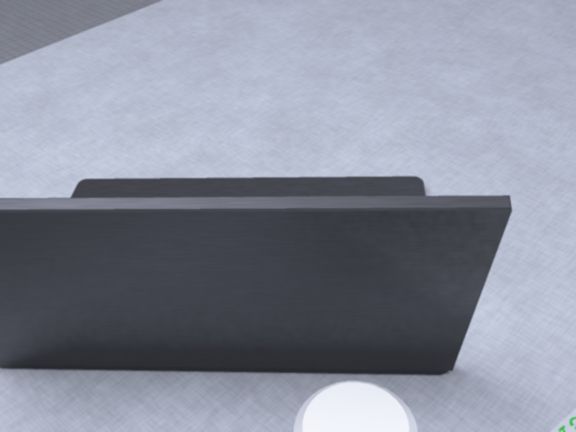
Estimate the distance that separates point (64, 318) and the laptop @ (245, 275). About 131 mm
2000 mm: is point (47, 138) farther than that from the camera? No
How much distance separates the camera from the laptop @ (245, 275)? About 365 mm
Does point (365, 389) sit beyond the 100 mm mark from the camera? Yes
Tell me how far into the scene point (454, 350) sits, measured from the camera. About 440 mm
